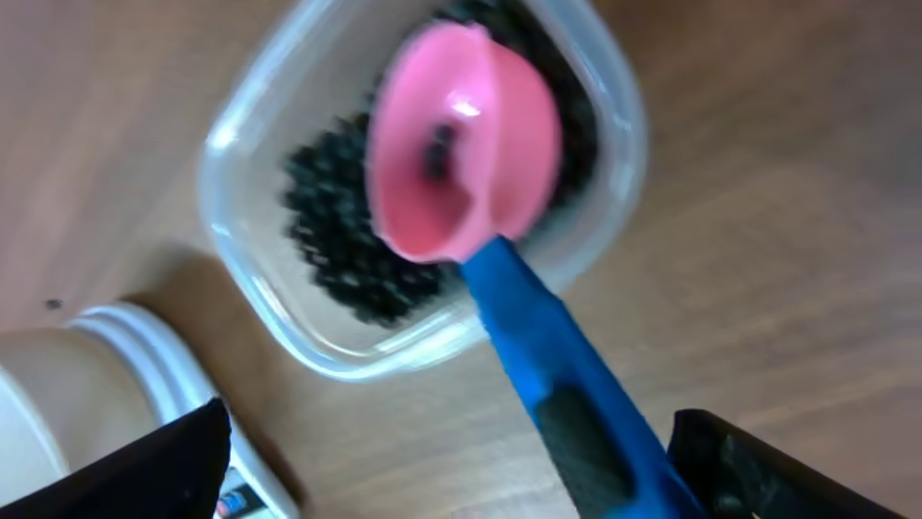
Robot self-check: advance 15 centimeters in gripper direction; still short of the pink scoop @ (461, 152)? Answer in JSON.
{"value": false}

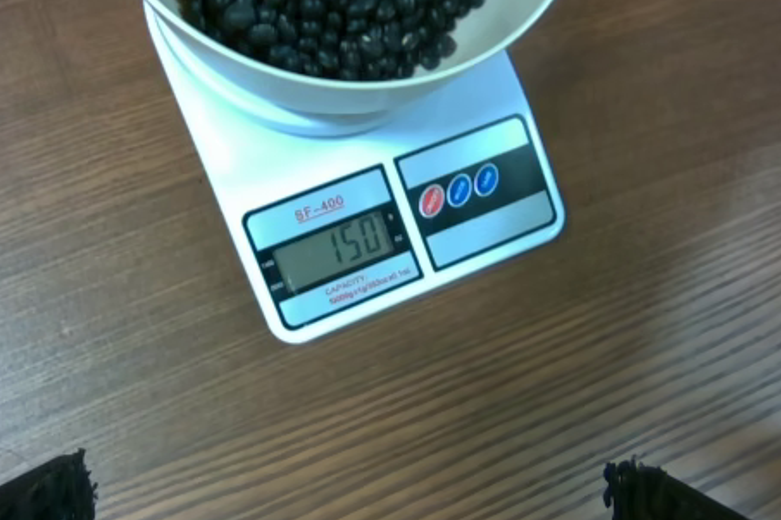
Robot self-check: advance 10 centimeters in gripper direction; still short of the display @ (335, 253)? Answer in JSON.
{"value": true}

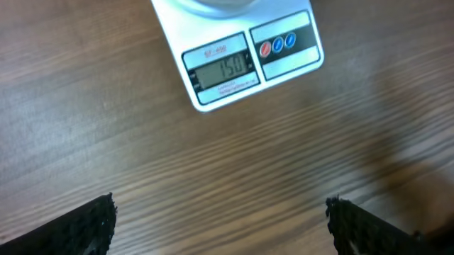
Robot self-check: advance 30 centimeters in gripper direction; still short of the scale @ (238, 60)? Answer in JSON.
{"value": false}

